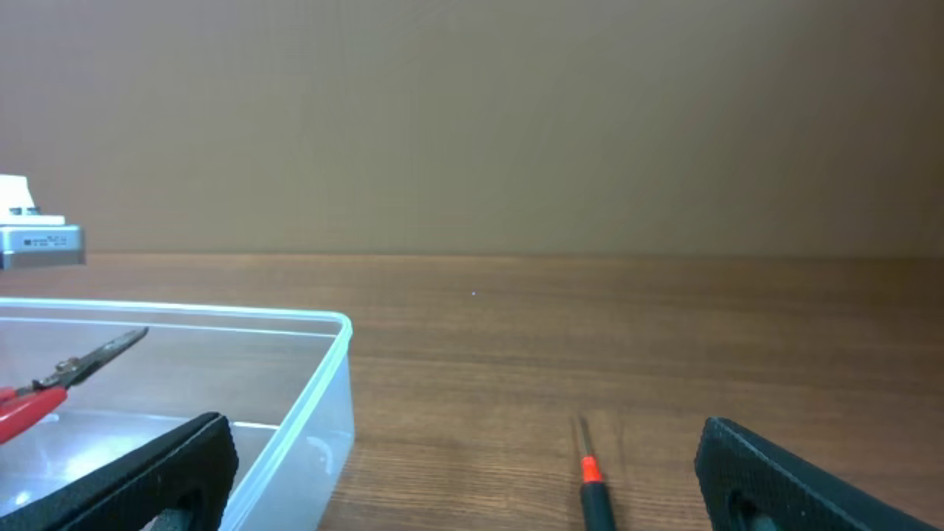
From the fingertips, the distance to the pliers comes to 0.313 m.
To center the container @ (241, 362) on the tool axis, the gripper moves 0.163 m to the left and 0.134 m down.
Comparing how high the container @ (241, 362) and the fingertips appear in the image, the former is higher.
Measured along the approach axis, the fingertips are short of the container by 0.207 m.
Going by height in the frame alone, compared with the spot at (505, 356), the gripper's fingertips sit lower.
